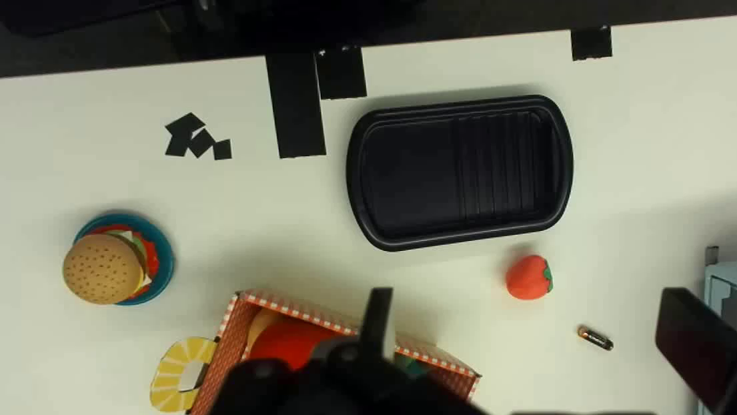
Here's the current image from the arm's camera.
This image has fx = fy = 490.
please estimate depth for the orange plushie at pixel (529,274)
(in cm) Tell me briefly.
About 56.4 cm from the camera.
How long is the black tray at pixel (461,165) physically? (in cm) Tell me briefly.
I'd put the black tray at pixel (461,165) at 25.3 cm.
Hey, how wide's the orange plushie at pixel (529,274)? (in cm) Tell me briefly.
5.3 cm
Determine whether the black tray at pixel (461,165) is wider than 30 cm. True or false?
false
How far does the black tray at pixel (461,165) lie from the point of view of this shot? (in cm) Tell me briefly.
It's about 55.6 cm away.
